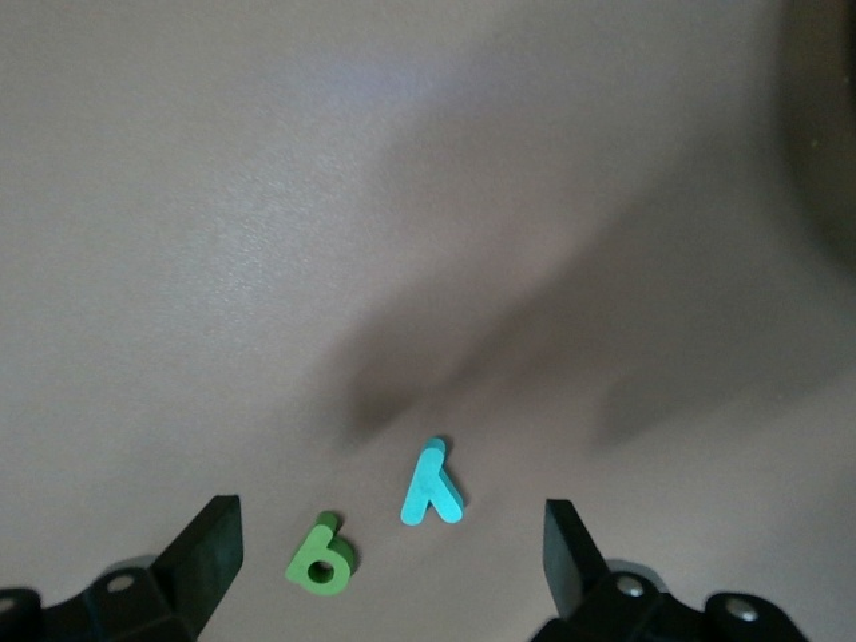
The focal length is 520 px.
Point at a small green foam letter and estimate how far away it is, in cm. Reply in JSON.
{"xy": [323, 562], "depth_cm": 21.4}
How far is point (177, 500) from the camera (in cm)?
21.2
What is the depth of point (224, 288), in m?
0.184
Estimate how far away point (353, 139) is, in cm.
16.7
